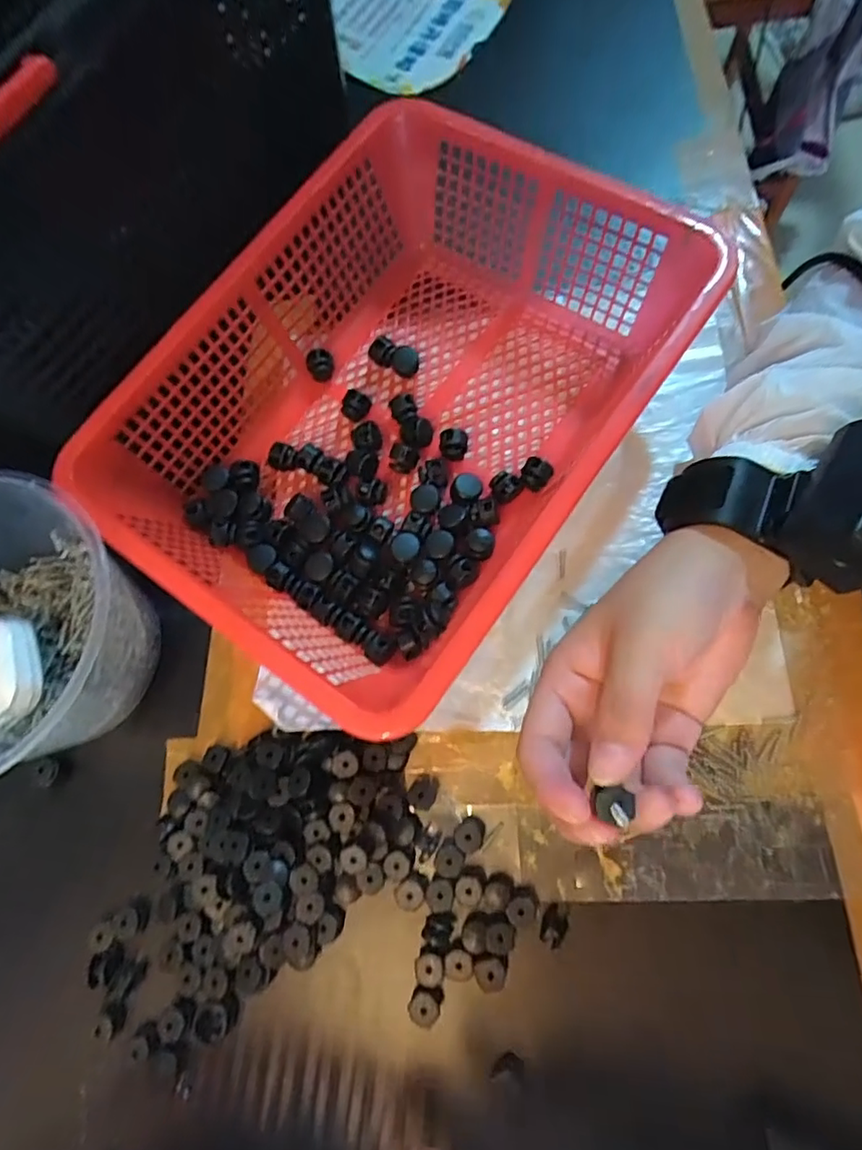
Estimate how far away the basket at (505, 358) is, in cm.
31.1
